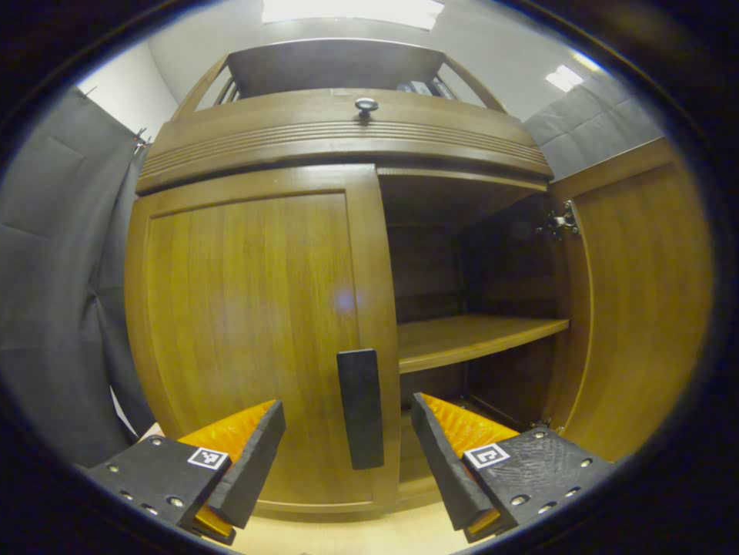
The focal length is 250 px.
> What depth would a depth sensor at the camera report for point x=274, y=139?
222 mm, roughly.
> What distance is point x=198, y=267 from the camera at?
It's 200 mm away.
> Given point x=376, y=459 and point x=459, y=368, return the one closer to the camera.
That would be point x=376, y=459.
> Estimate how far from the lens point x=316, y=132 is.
About 232 mm.
